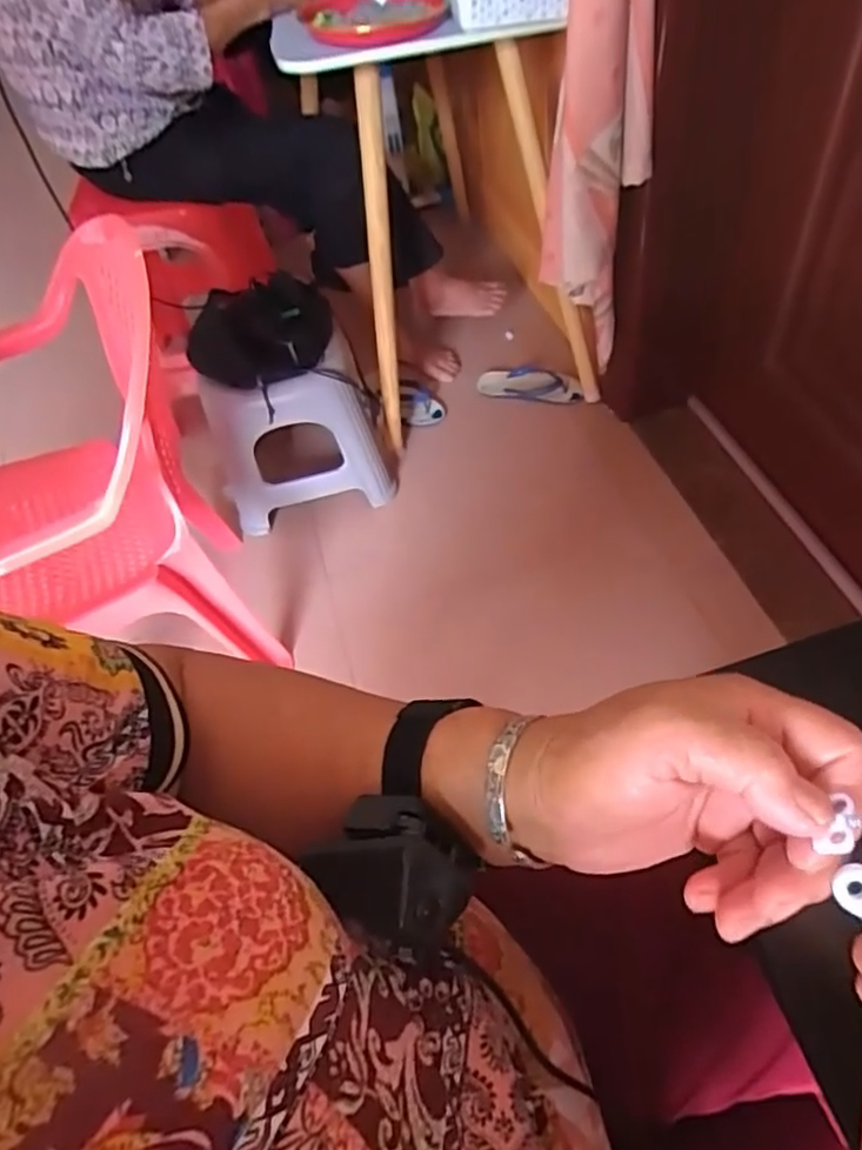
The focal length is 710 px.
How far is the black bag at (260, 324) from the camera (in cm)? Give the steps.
Opposite edges: (188, 333), (333, 333)
True size across the view: about 25.7 cm
Size in pixels = 333 - 188 = 145 px
Distance = focal length * true size / size in pixels = 710 * 25.7 / 145 = 125.8 cm
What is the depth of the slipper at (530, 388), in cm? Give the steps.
Opposite edges: (477, 380), (582, 390)
True size across the view: about 24.8 cm
Size in pixels = sqrt((582 - 477)^2 + (390 - 380)^2) = 105 px
Distance = focal length * true size / size in pixels = 710 * 24.8 / 105 = 167.7 cm
